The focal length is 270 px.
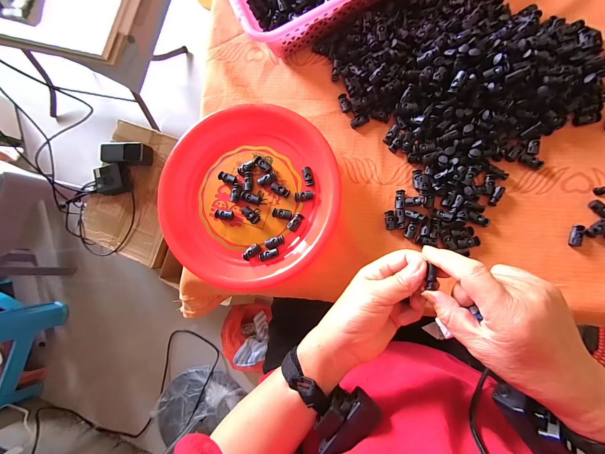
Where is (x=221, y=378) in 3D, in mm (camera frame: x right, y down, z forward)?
(-264, 491, 877)

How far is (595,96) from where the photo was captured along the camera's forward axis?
13.29 inches

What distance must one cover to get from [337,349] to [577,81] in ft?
1.46

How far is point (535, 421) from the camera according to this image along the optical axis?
23.7cm

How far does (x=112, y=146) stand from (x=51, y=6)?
33.1cm

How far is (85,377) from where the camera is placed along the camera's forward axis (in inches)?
40.65

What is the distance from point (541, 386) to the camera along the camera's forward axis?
202mm

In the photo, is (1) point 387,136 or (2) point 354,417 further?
(1) point 387,136

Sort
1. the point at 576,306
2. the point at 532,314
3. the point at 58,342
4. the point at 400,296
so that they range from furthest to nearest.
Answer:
the point at 58,342, the point at 576,306, the point at 400,296, the point at 532,314

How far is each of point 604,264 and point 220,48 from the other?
0.63m

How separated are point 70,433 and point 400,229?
51.28 inches

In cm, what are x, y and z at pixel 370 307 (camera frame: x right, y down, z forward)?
(6.3, 7.5, 25.2)

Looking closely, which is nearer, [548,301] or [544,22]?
[548,301]

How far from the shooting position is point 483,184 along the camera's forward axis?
36.4 centimetres

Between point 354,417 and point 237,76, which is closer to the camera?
point 354,417

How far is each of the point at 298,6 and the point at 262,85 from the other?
0.12 m

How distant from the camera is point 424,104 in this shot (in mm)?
372

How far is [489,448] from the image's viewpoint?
0.790 feet

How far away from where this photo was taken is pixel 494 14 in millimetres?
363

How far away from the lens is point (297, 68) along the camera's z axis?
1.414 feet

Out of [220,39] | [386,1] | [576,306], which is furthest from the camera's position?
[220,39]

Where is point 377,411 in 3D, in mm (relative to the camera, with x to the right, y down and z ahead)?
(76, 184, 270)

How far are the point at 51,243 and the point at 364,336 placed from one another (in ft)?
4.42
